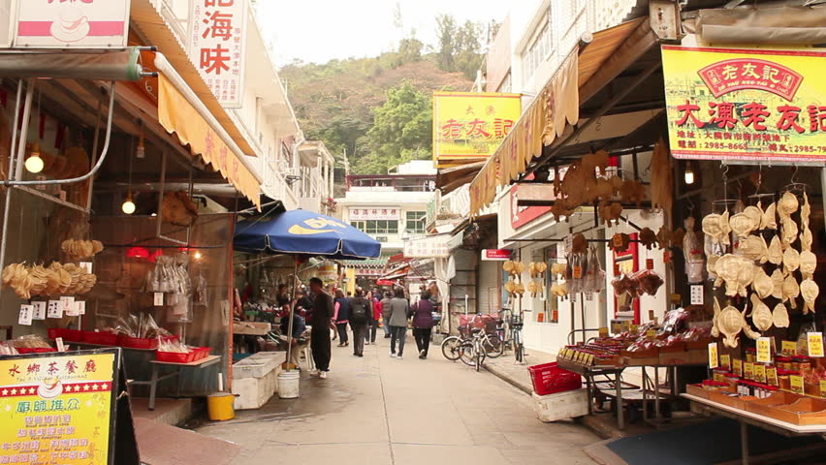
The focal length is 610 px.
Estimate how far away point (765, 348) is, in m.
4.648
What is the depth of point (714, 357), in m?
5.199
